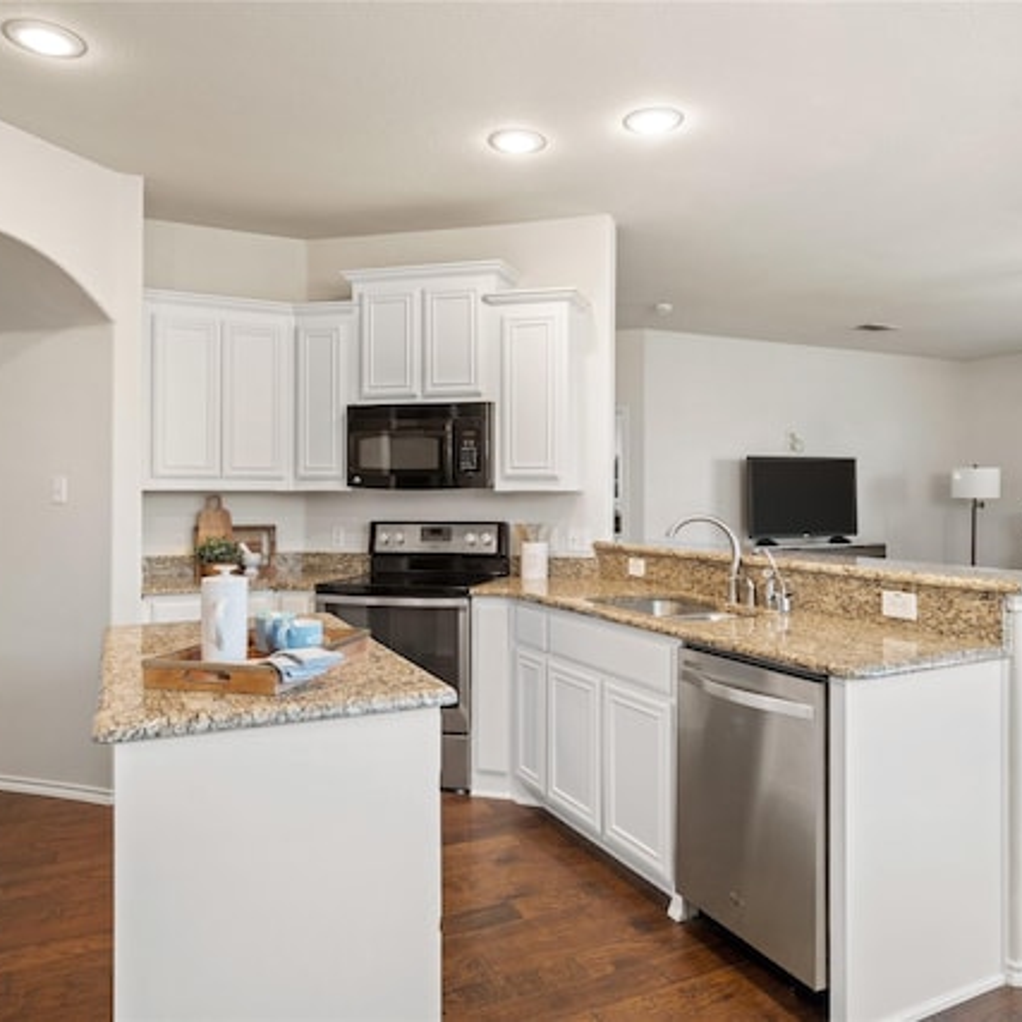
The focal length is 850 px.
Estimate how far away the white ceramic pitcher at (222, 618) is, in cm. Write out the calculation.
Opposite edges: (224, 574), (224, 663)
Real size: about 18.0 cm
Size in pixels = 663 - 574 = 89 px
Depth = focal length * real size / size in pixels = 850 * 18.0 / 89 = 171.9 cm
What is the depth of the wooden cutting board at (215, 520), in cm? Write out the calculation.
Opposite edges: (209, 494), (209, 542)
Real size: about 23.8 cm
Size in pixels = 542 - 494 = 48 px
Depth = focal length * real size / size in pixels = 850 * 23.8 / 48 = 421.5 cm
